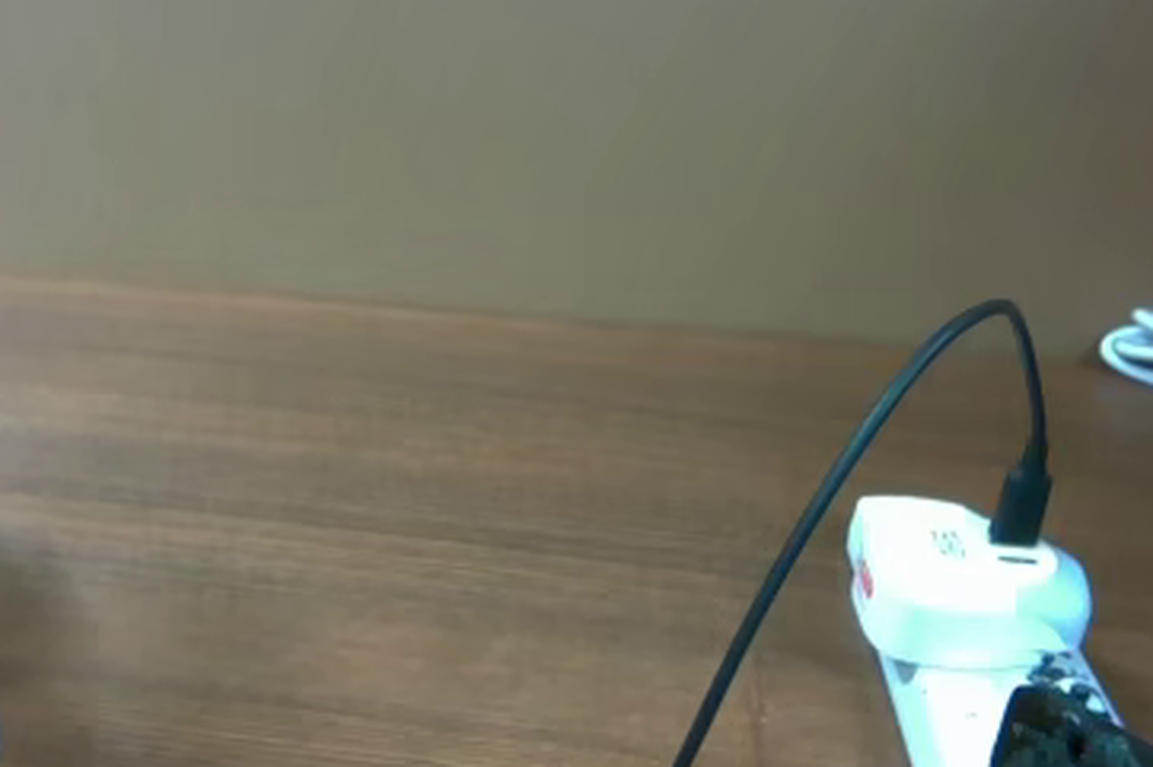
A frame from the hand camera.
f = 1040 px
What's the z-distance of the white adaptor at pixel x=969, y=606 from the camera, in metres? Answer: 0.324 metres
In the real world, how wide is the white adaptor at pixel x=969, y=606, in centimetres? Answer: 5.1 centimetres
